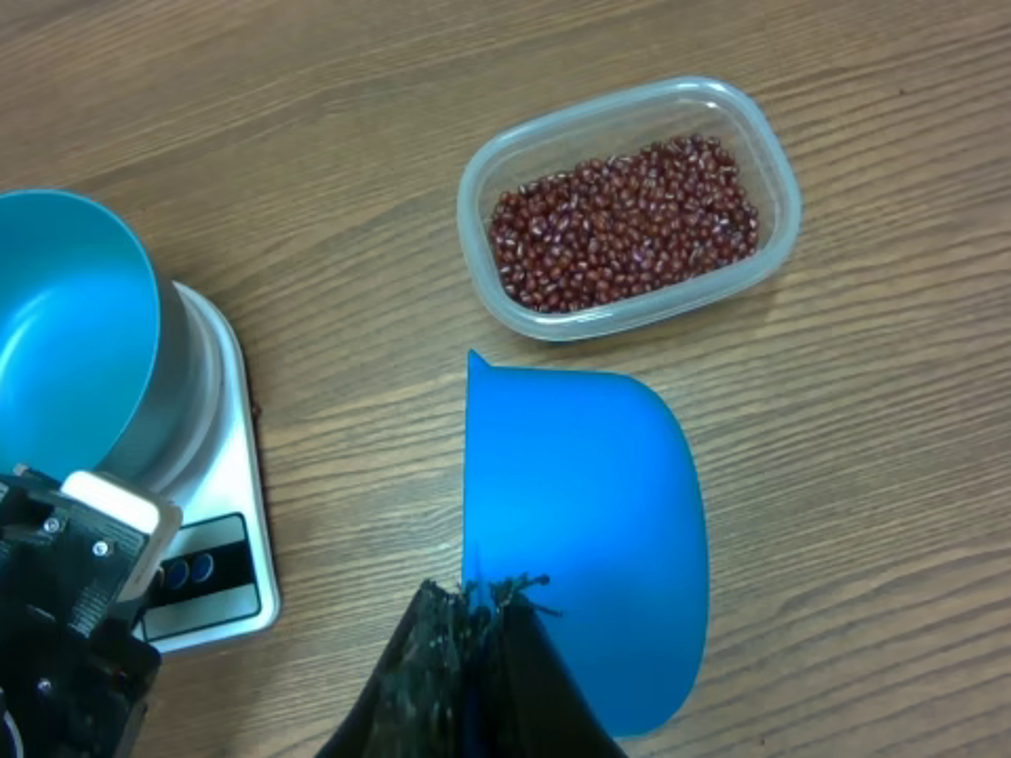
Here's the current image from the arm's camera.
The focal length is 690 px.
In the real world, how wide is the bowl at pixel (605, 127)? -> About 0.162 m
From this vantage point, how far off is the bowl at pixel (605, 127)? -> About 0.359 m
